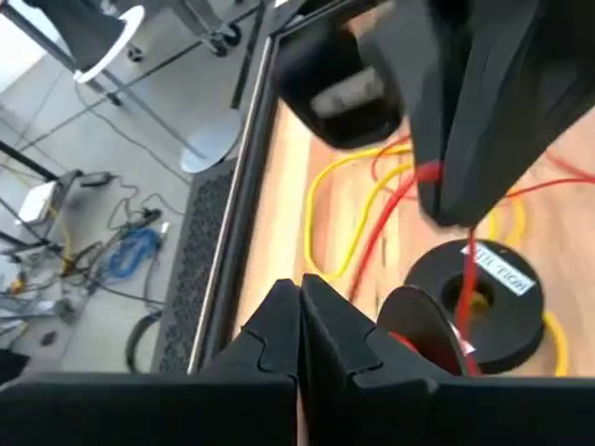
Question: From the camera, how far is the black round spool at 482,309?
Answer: Approx. 21.6 centimetres

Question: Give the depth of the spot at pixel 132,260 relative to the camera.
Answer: Approx. 179.8 centimetres

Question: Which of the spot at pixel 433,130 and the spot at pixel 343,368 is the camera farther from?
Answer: The spot at pixel 433,130

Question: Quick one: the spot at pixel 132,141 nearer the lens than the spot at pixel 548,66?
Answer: No

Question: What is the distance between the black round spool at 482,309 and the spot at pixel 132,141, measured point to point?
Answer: Approx. 260.2 centimetres

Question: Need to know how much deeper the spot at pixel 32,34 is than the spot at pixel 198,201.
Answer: Approx. 181.0 centimetres

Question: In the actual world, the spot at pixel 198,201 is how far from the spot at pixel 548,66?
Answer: Approx. 69.9 centimetres

